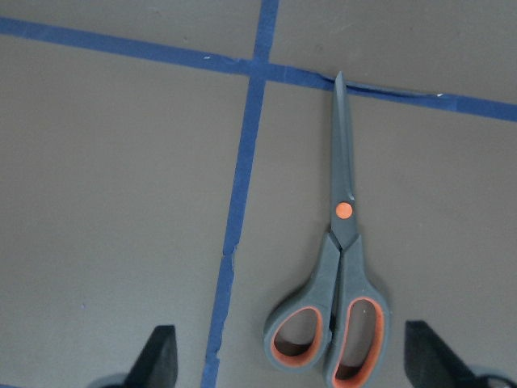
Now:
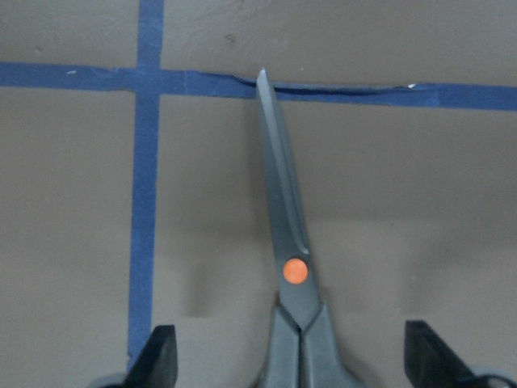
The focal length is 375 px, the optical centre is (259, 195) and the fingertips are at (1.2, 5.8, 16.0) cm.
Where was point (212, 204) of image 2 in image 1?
[292, 160]
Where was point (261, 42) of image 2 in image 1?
[340, 52]
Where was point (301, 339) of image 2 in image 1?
[341, 255]
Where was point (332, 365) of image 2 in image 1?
[360, 274]
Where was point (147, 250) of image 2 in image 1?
[244, 186]
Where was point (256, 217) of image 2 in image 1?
[321, 172]
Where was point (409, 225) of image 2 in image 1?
[423, 189]
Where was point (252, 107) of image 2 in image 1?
[329, 97]
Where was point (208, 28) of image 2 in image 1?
[305, 38]
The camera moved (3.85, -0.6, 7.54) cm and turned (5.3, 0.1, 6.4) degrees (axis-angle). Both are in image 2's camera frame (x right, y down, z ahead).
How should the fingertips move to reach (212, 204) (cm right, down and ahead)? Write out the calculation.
In image 1: (292, 160)
Lens distortion: small
Corrected for the turn = (292, 160) rotated by (-5.3, -0.1, -6.4) degrees = (289, 191)
Parallax in x = 289 - 212 = 77 px
Pixels from centre = 289 - 259 = 30 px
Depth = (focal length * move right - pixels from centre * move ahead) / parallax = (375 * 3.85 - 30 * 7.54) / 77 = (1443.75 - 226.2) / 77 = 1217.55 / 77 = 15.8 cm
Right of the camera = (x - centre x) * depth / focal length = (212 - 259) * 15.8 / 375 = -2.0 cm
Down from the camera = (y - centre y) * depth / focal length = (204 - 195) * 15.8 / 375 = 0.4 cm
From the fingertips = (right, down, depth) - fingertips = (-2.0, 0.4, 15.8) - (1.2, 5.8, 16.0) = (-3.2, -5.4, -0.2) cm
If I closed now, would that point be between the fingertips? no
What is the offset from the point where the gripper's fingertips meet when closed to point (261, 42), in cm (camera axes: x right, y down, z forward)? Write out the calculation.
In image 1: (340, 52)
Lens distortion: small
Corrected for the turn = (340, 52) rotated by (-5.3, -0.1, -6.4) degrees = (323, 83)
Parallax in x = 323 - 261 = 62 px
Pixels from centre = 323 - 259 = 64 px
Depth = (focal length * move right - pixels from centre * move ahead) / parallax = (375 * 3.85 - 64 * 7.54) / 62 = (1443.75 - 482.56) / 62 = 961.19 / 62 = 15.5 cm
Right of the camera = (x - centre x) * depth / focal length = (261 - 259) * 15.5 / 375 = 0.1 cm
Down from the camera = (y - centre y) * depth / focal length = (42 - 195) * 15.5 / 375 = -6.3 cm
From the fingertips = (right, down, depth) - fingertips = (0.1, -6.3, 15.5) - (1.2, 5.8, 16.0) = (-1.1, -12.1, -0.5) cm
If I closed now, would that point be between the fingertips? no
